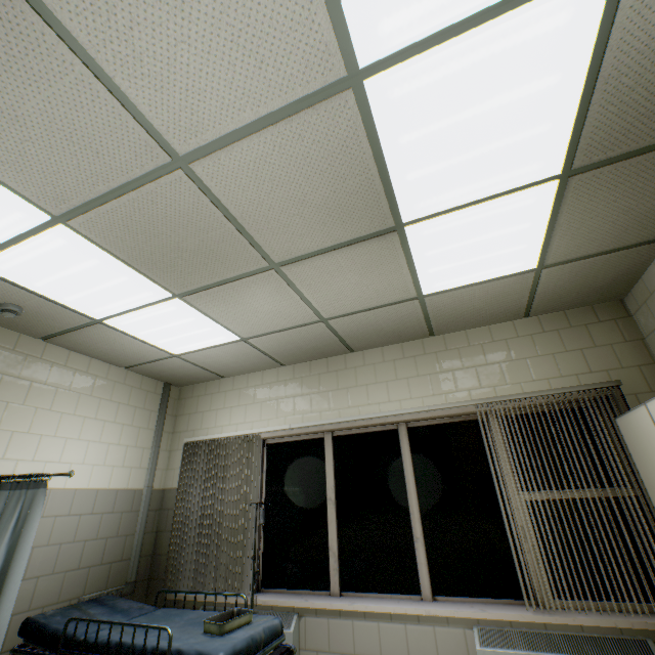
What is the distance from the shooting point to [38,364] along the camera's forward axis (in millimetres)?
3471

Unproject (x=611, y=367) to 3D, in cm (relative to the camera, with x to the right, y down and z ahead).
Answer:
(273, 39, 315)

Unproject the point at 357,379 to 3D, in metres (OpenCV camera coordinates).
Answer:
(0.38, 0.65, 4.10)

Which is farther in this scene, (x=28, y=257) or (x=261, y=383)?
(x=261, y=383)

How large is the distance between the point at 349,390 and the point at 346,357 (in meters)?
0.44

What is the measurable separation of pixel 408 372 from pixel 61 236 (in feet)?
11.2

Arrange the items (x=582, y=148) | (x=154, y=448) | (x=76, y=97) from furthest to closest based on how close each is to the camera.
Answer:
(x=154, y=448), (x=582, y=148), (x=76, y=97)

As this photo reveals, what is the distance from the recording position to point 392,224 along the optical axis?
2.27 metres

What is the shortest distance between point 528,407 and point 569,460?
2.08ft

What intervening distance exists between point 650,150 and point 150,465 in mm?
5666

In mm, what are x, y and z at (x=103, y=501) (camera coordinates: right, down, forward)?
(-2582, 2015, 3781)

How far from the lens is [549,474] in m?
2.89

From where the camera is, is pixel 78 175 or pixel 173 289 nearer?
pixel 78 175

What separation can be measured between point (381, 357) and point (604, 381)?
2201 millimetres

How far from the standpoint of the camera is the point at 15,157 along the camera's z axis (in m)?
1.71

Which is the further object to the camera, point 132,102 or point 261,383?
point 261,383

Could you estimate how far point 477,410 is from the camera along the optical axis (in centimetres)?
331

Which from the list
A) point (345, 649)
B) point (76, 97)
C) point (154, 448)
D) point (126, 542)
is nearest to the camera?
point (76, 97)

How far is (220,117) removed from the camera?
1584 millimetres

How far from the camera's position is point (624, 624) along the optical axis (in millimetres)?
2395

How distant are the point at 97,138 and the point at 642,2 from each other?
2.43 meters

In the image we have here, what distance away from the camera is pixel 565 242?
251cm

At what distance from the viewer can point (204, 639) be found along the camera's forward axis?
225 cm
